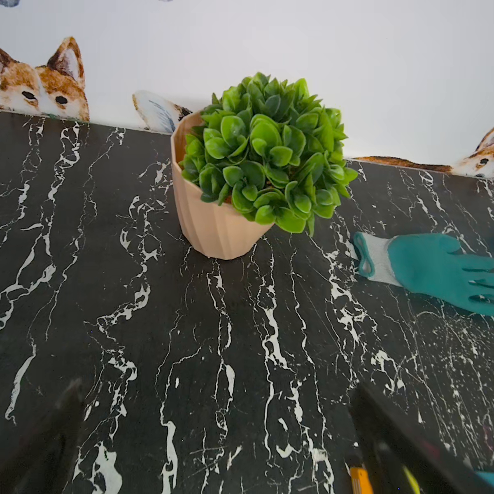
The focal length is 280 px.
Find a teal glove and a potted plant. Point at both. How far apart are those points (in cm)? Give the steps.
Teal glove: at (439, 273), depth ~ 36.5 cm
Potted plant: at (260, 170), depth ~ 20.8 cm
Offset across the image ~ 27.4 cm
Depth offset = 36.5 - 20.8 = 15.7 cm
Straight-line distance = sqrt(offset across the image**2 + depth offset**2) = sqrt(27.4**2 + 15.7**2) = 31.6 cm
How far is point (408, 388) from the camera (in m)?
0.306
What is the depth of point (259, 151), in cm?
20.7
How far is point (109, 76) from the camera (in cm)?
40.8
